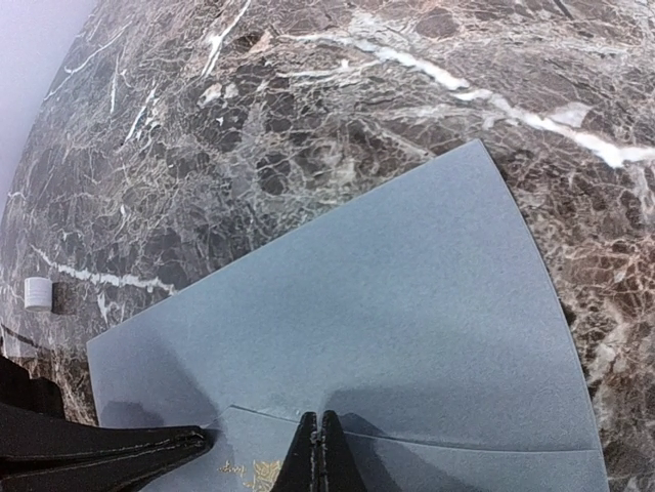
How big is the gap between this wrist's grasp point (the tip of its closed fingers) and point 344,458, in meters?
0.027

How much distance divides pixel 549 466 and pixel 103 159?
0.280 metres

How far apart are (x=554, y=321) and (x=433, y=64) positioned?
0.089 metres

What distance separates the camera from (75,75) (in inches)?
12.95

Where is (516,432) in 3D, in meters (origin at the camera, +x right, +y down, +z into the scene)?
(0.050, 0.047, 0.070)

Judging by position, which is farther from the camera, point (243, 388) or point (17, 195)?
point (17, 195)

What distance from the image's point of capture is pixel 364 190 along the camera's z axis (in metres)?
0.109

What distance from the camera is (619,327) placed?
2.56 inches

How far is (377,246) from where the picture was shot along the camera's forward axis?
0.332 feet

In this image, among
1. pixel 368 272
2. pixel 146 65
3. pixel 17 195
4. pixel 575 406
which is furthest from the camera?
pixel 17 195

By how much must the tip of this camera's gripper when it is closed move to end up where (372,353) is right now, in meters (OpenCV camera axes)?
(0.015, -0.022, 0.001)

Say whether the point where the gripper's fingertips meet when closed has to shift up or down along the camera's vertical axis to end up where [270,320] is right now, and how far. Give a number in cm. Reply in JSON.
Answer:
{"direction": "up", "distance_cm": 2.8}

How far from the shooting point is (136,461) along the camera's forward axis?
8.9cm

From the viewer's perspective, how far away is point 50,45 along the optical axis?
0.418 metres

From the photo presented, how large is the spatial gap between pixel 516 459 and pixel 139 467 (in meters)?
0.112

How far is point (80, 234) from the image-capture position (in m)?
0.205

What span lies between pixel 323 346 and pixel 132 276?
0.113m

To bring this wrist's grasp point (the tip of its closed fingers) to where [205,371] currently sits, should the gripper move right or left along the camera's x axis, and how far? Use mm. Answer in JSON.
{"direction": "left", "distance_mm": 44}

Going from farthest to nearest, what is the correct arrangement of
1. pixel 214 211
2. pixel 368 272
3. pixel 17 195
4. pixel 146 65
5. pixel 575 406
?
pixel 17 195 > pixel 146 65 > pixel 214 211 > pixel 368 272 > pixel 575 406

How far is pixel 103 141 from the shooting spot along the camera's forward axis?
21.7 cm

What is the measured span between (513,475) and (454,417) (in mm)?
23

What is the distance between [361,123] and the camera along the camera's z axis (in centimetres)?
11.4

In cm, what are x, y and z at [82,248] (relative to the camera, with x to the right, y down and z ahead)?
(-15.9, 0.1, 20.0)

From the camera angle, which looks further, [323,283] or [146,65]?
[146,65]

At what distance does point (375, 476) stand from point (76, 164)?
29.9cm

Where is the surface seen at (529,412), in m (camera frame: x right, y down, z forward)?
(0.053, 0.041, 0.070)
